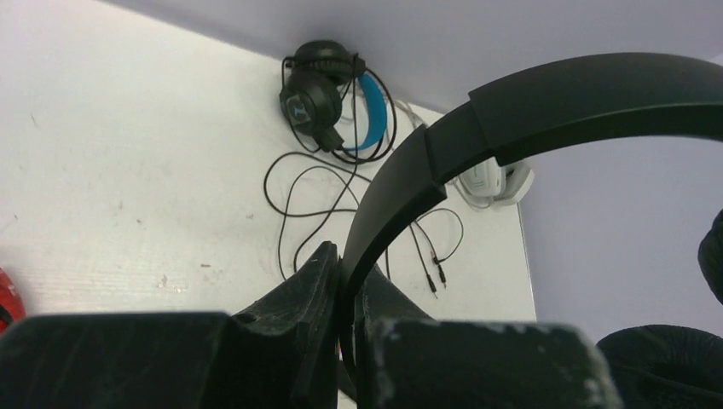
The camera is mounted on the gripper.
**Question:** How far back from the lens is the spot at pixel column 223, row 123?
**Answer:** 0.548 m.

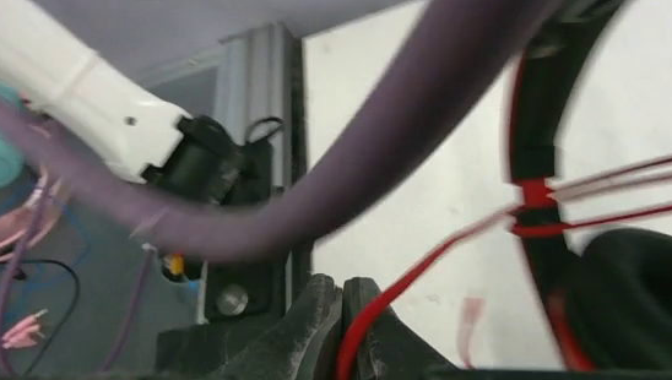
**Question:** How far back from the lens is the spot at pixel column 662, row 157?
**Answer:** 0.425 m.

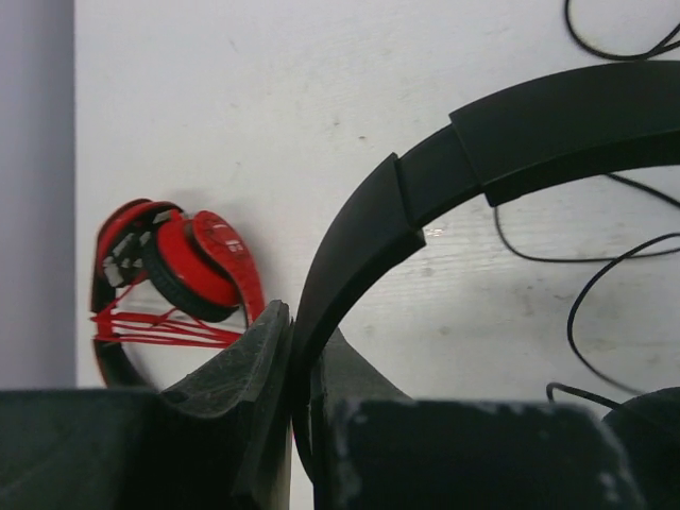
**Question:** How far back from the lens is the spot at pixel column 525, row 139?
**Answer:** 0.068 m.

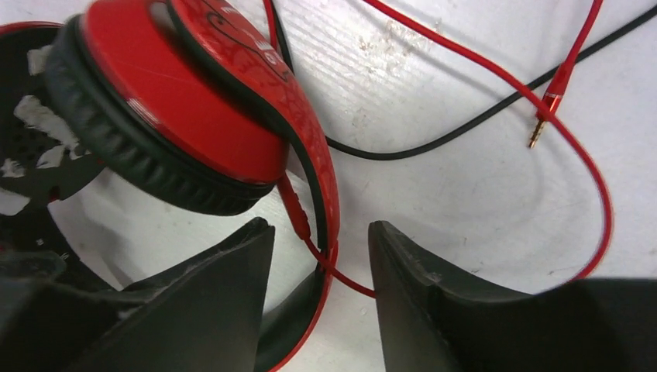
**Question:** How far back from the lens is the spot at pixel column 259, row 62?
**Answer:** 0.118 m.

